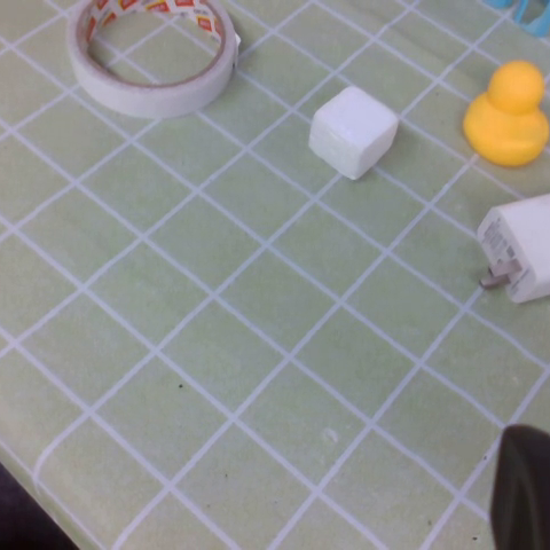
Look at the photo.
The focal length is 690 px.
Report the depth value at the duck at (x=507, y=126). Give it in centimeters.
The camera is 38.8 cm from the duck at (x=507, y=126).

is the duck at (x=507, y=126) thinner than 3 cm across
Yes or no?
No.

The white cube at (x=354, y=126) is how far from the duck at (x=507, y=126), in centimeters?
Somewhere around 8.8 cm.

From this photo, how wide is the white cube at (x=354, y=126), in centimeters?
I'd estimate 4.2 cm.

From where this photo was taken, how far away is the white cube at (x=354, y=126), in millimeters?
373 mm from the camera.

